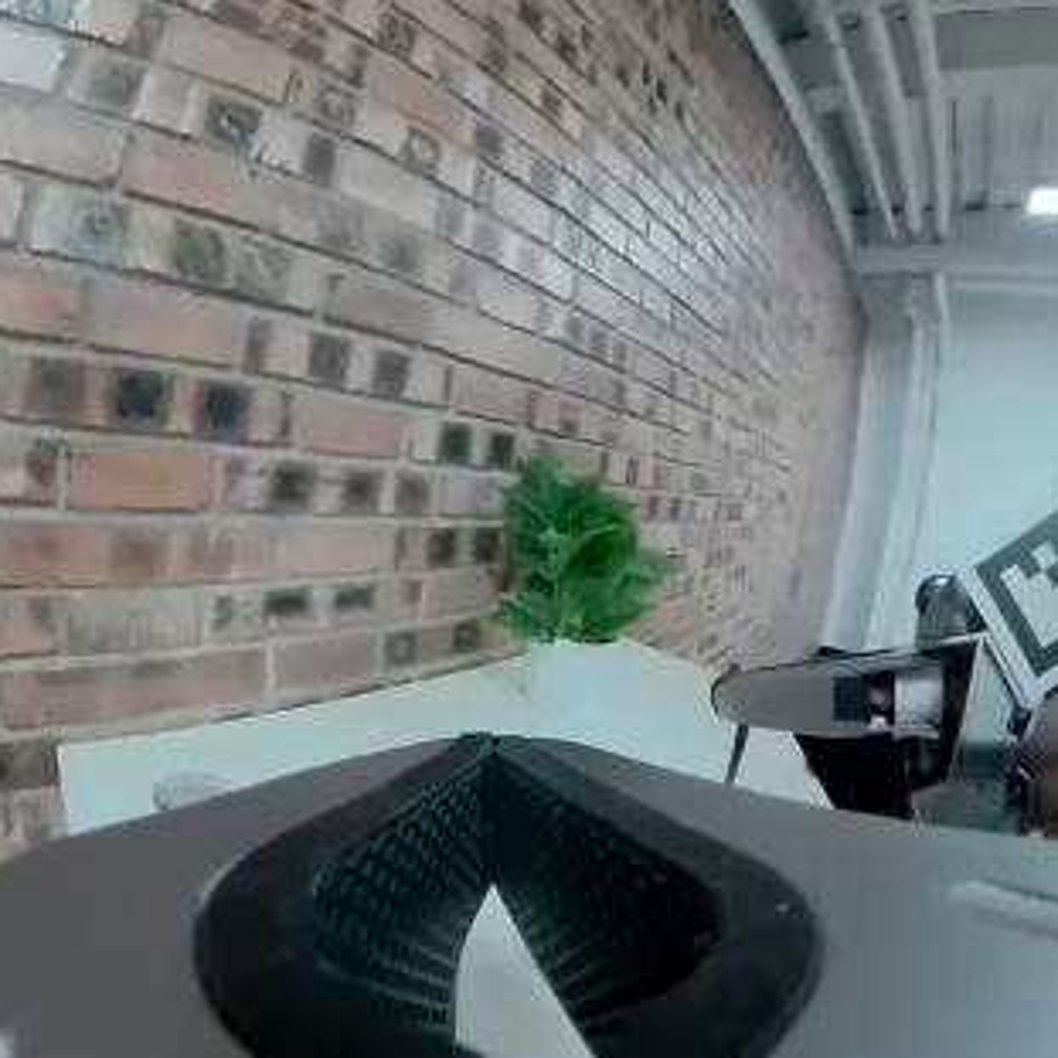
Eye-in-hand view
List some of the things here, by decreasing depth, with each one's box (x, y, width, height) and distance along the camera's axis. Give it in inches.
green potted plant: [497, 452, 177, 259], 21.8 in
white plant pot: [524, 643, 92, 95], 21.2 in

